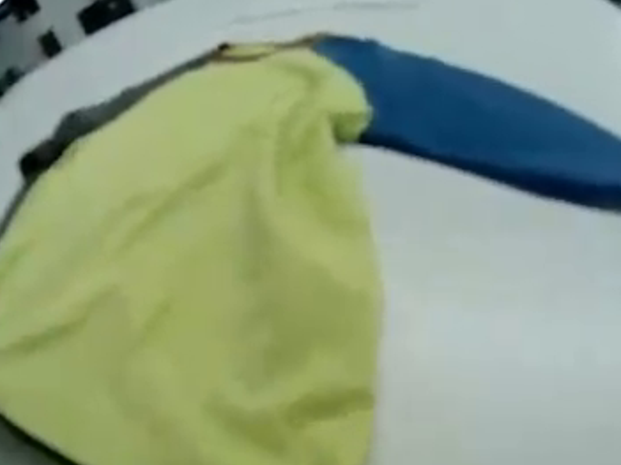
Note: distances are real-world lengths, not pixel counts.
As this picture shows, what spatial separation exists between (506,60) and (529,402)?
1.025 ft

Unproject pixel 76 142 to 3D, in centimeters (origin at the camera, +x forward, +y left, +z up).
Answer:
(34.9, 25.5, 11.5)

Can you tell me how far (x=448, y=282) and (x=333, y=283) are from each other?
5.1 centimetres

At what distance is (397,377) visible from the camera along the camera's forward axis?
132 millimetres

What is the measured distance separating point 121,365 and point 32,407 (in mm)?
66

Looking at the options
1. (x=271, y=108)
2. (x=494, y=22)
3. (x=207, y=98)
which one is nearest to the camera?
(x=271, y=108)

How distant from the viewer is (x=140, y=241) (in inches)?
8.61

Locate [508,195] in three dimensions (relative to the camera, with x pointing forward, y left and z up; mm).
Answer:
(182, -106, 25)

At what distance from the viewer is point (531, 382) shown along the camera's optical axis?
0.385 ft

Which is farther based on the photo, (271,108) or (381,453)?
(271,108)

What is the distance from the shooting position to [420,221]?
0.180 meters

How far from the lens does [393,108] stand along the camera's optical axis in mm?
249

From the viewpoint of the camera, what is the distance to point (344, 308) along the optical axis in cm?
14.3

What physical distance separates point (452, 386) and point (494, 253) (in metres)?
0.069

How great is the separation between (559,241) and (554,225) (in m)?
0.011

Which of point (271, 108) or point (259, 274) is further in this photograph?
point (271, 108)

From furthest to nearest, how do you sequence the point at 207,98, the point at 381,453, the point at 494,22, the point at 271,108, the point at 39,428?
the point at 494,22 > the point at 207,98 > the point at 271,108 > the point at 39,428 > the point at 381,453

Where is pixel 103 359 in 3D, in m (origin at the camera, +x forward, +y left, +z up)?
(0.160, 0.106, -0.059)

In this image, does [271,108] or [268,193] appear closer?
[268,193]

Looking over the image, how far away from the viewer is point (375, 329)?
0.140 metres

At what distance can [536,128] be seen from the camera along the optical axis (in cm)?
21.3

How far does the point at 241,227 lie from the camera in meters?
0.195

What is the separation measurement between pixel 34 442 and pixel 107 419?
0.064 metres
